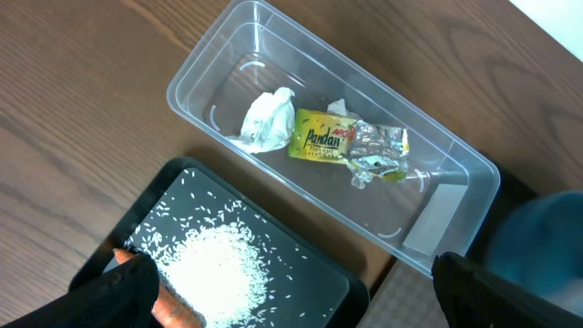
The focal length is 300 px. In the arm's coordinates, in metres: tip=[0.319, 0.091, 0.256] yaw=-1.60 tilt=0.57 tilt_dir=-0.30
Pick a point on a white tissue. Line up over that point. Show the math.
White tissue: pixel (268, 122)
Going straight down, the gripper lands at: (255, 211)
Gap right in the picture ≈ 0.010 m
Gap up in the picture ≈ 0.100 m
Picture right, in the arm's axes = (cos(yaw), sin(yaw)) = (cos(-1.60), sin(-1.60)) = (-0.029, -1.000)
Picture up, in the arm's axes = (-sin(yaw), cos(yaw)) = (1.000, -0.029)
Move = gap right · picture right + gap up · picture up = 0.010 · (-0.029, -1.000) + 0.100 · (1.000, -0.029) = (0.100, -0.013) m
Target = tip + move = (0.319, 0.091) + (0.100, -0.013) = (0.419, 0.078) m
Length of the move = √(0.100² + (-0.013)²) = 0.101 m
Lined up to begin with (within 0.02 m)? 0.101 ≥ 0.02, so no
